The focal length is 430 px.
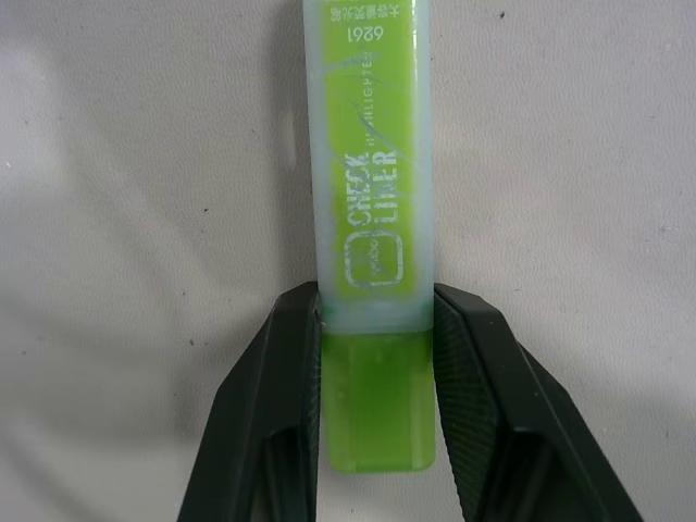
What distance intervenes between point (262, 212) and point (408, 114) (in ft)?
0.132

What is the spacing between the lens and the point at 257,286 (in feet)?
0.347

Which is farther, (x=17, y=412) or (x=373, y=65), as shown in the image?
(x=17, y=412)

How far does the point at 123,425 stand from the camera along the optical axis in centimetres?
11.9

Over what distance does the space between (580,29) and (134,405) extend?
146mm

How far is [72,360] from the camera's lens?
11.6cm

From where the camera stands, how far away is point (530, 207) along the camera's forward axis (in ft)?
0.329

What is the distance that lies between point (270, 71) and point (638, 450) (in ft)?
0.425

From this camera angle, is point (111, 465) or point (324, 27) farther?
point (111, 465)

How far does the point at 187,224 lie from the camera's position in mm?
108

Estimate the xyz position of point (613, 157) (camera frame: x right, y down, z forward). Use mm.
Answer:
(62, -25, 99)

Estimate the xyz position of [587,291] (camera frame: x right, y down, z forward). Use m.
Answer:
(0.059, 0.007, 0.104)

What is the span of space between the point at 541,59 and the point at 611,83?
1.7 cm

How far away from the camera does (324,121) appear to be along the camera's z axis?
88mm

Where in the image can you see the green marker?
(372,219)

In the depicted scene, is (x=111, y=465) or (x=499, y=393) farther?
(x=111, y=465)

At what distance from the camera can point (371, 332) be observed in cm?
9.2

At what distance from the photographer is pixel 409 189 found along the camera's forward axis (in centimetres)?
8.9
